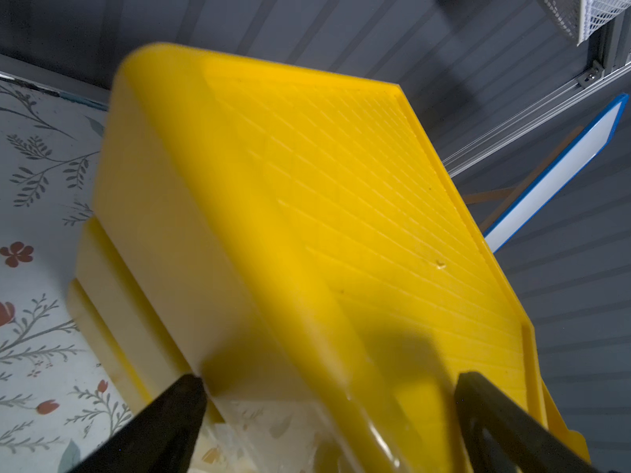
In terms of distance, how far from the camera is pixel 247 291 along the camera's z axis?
0.06 metres

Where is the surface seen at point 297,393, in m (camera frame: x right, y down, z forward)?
(-0.004, 0.035, 0.063)

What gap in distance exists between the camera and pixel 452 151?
25.93 inches

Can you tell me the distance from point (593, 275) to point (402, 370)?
68.2 cm

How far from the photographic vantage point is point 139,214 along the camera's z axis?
8.0cm

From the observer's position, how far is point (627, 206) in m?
0.48

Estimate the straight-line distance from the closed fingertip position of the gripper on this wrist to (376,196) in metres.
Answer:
0.07

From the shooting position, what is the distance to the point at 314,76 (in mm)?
114

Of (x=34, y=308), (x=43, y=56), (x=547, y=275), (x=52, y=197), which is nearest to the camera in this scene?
(x=34, y=308)

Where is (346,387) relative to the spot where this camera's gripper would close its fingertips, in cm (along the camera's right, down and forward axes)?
(0.3, -1.9, -3.7)

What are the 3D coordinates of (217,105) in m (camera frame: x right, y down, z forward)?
(-0.024, -0.030, 0.065)

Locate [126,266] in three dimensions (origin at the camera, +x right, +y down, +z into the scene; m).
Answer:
(-0.071, 0.011, 0.103)

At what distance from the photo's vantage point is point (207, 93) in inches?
2.54

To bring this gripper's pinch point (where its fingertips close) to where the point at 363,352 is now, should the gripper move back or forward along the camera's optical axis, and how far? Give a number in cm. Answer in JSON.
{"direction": "back", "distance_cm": 3.2}

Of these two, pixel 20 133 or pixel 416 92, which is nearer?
pixel 20 133

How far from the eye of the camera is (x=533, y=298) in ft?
1.89

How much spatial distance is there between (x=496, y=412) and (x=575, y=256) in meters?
0.67

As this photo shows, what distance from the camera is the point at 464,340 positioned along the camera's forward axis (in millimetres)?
117

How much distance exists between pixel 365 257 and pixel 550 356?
28.13 inches

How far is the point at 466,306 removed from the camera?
13.4 cm

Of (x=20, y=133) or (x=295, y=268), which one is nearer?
(x=295, y=268)

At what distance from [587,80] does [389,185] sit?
0.69m

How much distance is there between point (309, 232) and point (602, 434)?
790mm

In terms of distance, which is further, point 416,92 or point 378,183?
point 416,92

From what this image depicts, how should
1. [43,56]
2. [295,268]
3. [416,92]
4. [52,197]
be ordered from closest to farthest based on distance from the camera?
1. [295,268]
2. [52,197]
3. [43,56]
4. [416,92]

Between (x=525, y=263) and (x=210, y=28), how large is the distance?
0.71 metres

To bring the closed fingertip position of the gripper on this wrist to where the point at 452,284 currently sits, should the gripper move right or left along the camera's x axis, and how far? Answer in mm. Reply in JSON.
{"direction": "right", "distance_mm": 66}
